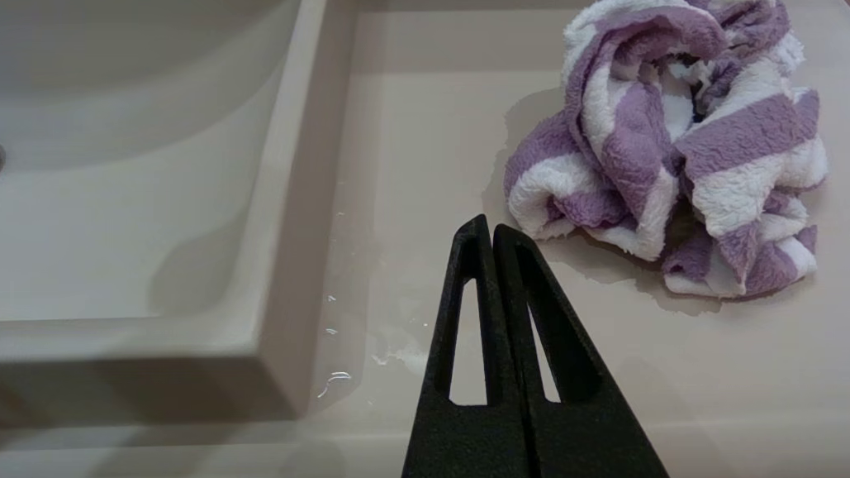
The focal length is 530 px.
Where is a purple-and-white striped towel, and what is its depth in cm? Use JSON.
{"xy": [589, 161], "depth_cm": 23.8}
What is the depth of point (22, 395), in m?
0.193
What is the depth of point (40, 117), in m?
0.410
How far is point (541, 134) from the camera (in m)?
0.253
